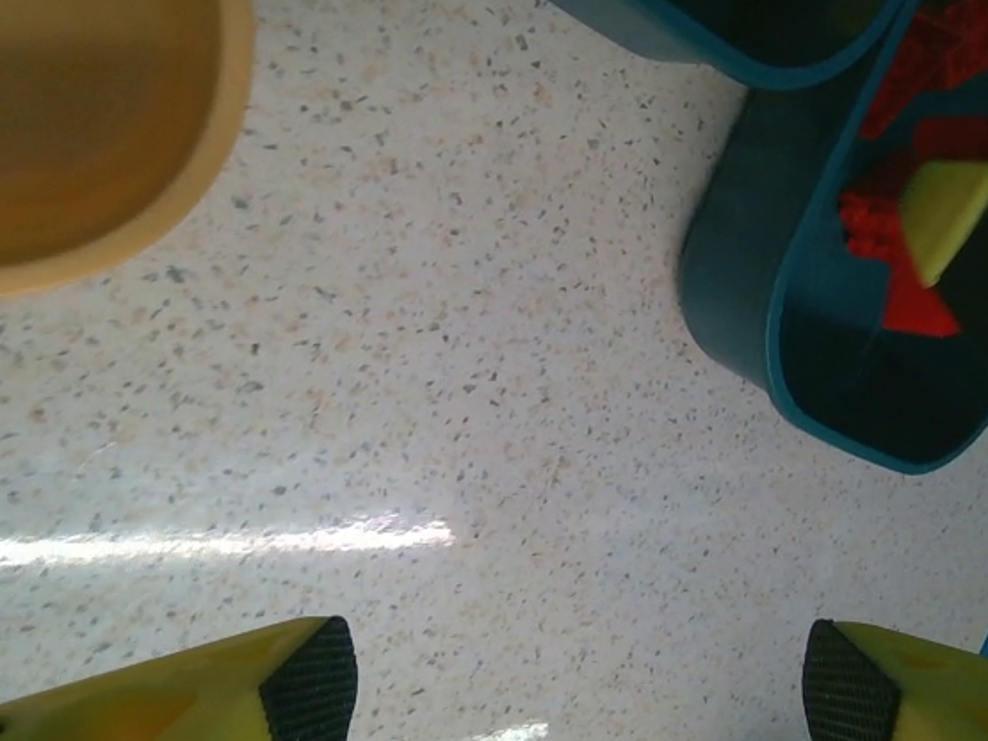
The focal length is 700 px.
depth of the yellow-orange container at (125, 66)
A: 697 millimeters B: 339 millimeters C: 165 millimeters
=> C
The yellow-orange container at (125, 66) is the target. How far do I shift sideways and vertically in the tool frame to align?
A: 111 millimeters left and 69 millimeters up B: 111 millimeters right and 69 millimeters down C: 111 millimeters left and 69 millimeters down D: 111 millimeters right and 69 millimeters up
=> A
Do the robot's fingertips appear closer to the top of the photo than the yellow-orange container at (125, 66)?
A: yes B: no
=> B
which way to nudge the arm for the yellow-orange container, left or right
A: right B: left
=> B
